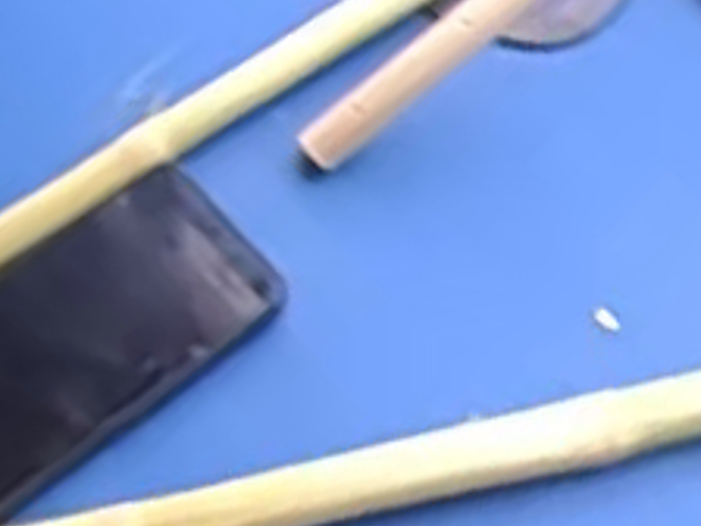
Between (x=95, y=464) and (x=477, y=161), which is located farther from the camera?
(x=477, y=161)

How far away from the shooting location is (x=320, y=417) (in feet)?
2.261

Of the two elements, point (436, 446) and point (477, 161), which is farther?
point (477, 161)

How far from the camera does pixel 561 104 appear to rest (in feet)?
2.459

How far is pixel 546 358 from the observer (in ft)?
2.312

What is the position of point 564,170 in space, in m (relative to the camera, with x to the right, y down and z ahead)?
(0.085, -0.037, 0.739)

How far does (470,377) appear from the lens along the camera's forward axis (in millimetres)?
701

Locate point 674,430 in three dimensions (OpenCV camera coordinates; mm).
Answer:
(115, 59, 669)

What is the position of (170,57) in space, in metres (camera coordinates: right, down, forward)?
(-0.074, -0.085, 0.760)

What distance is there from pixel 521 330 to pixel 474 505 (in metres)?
0.082

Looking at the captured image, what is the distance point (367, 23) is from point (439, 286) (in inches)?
4.40

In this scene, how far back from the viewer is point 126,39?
0.779 m

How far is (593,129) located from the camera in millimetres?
745

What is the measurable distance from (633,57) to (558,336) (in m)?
0.126

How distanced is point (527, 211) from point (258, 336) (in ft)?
0.394

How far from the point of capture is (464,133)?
746mm

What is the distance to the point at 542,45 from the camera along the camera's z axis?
0.759 meters

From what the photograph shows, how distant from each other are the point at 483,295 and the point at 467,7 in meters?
0.111

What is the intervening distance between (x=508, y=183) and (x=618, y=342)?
79mm

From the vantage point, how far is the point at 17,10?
0.770m
